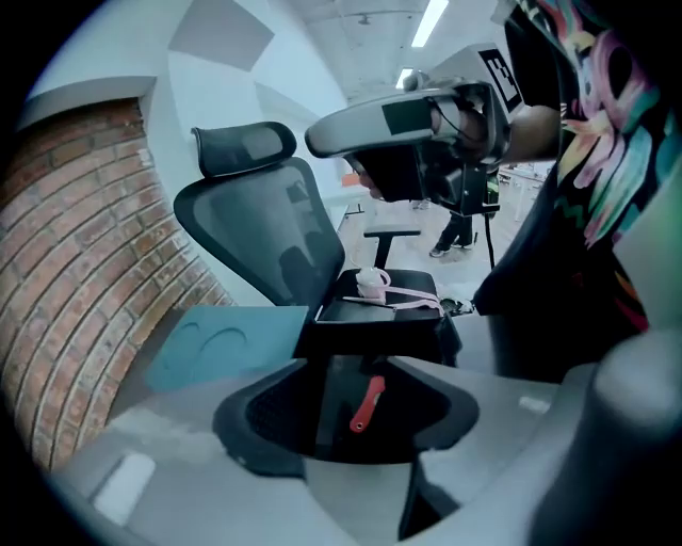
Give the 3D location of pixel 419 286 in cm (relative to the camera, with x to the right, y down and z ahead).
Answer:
(32.7, 3.8, 67.3)

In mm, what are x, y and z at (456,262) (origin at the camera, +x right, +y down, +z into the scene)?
(1018, -137, 1297)

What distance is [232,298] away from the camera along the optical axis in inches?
23.94

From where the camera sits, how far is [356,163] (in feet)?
0.412

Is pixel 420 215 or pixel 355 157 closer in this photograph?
pixel 355 157

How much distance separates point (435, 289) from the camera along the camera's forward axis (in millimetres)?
654

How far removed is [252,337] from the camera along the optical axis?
0.160 metres

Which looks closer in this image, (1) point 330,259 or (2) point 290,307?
(2) point 290,307

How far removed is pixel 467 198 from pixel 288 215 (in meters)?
0.506

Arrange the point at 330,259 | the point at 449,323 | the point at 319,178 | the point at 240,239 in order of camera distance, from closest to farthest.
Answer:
the point at 449,323 → the point at 240,239 → the point at 330,259 → the point at 319,178

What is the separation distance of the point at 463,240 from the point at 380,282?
1.389 meters

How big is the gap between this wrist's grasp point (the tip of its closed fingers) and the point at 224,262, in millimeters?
355

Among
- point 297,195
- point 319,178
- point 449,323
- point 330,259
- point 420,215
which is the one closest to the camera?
point 449,323

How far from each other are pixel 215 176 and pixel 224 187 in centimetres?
4.0

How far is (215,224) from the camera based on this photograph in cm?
30.0

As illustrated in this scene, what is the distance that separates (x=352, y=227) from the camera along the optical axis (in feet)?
7.502

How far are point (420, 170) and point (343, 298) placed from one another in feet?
1.791

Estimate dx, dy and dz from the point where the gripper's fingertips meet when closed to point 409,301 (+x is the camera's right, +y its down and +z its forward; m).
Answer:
(0.254, 0.042, 0.513)

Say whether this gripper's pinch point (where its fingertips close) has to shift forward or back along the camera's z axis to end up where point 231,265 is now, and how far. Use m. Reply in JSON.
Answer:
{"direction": "forward", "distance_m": 0.219}

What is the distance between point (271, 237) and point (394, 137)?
1.449 ft

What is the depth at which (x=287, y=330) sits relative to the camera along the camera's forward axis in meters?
0.161

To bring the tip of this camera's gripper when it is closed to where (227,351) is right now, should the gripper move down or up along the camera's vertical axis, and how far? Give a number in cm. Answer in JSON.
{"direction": "down", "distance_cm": 3.0}

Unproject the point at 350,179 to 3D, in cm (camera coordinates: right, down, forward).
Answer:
(4.0, -80.2, 119.2)

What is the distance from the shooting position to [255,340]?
0.513 ft

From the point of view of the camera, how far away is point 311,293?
575 mm

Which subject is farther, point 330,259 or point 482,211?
point 330,259

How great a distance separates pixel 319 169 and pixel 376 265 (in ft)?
4.717
